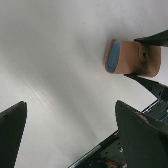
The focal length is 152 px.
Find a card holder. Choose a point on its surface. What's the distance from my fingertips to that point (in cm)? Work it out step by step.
Where the fingertips would meet: at (70, 103), depth: about 14.9 cm
Card holder: at (135, 58), depth: about 27.5 cm
Forward = object depth - fingertip depth = 27.5 - 14.9 = 12.6 cm
Right of the fingertips: about 11.7 cm
Down from the fingertips: about -6.7 cm
Total distance = sqrt(forward^2 + right^2 + down^2) = sqrt(12.6^2 + 11.7^2 + (-6.7)^2) = 18.5 cm
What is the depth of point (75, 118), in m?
0.345
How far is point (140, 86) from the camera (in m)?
0.369
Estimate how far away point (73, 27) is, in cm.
28.5
